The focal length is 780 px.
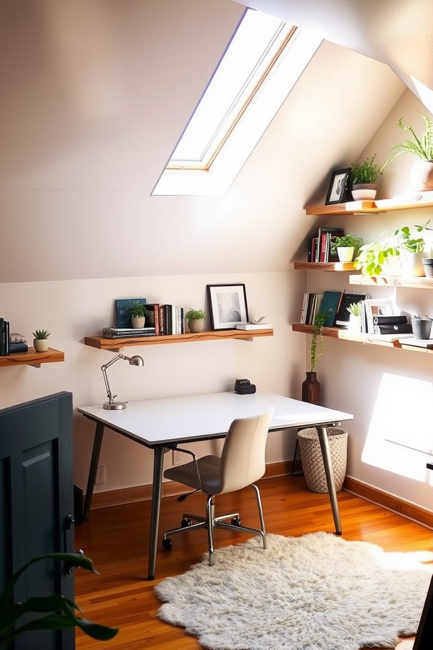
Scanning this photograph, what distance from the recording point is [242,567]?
3932 millimetres

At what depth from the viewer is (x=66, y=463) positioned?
2.48 metres

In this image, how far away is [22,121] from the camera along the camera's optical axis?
361 centimetres

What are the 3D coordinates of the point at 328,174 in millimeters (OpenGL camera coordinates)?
(723, 968, -4973)

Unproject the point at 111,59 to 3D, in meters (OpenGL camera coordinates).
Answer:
(-0.47, 1.19, -3.48)

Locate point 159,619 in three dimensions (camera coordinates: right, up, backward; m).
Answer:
(-0.25, -1.31, -3.48)

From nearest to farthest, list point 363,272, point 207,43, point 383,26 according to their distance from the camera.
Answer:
point 383,26, point 207,43, point 363,272

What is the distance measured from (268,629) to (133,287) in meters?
2.37

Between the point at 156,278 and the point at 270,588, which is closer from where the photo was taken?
the point at 270,588

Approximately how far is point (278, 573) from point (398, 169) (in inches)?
96.8

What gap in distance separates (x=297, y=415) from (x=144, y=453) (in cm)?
120

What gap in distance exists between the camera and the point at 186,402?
192 inches

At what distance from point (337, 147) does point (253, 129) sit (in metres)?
0.63

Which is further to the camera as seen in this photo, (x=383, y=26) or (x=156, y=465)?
(x=156, y=465)

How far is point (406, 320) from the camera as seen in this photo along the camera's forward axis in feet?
15.0

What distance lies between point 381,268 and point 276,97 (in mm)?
1161

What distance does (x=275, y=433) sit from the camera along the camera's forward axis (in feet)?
18.2

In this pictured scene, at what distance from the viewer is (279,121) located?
14.3 feet

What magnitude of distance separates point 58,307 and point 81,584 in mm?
1667

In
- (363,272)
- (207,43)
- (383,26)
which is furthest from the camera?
(363,272)

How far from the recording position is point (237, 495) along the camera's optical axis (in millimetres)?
5173

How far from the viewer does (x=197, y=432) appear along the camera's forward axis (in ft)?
13.3

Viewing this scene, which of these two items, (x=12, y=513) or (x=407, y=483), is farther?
(x=407, y=483)
